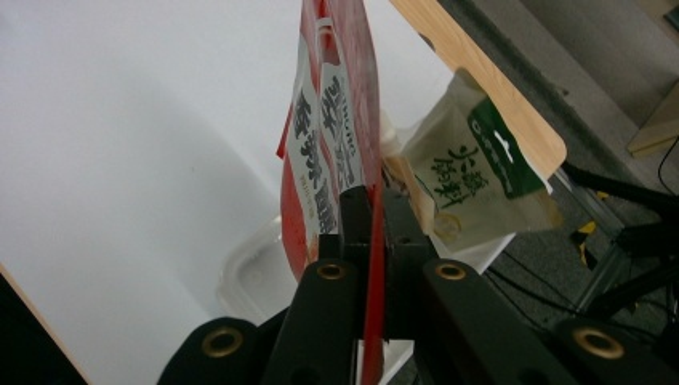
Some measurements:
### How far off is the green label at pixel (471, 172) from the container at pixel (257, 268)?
approx. 21.2 centimetres

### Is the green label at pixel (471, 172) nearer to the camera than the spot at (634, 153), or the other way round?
the green label at pixel (471, 172)

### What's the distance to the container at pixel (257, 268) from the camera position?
approx. 32.9 centimetres

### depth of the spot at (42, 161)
approx. 30.8 centimetres

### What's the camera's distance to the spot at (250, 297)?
approx. 32.1 centimetres

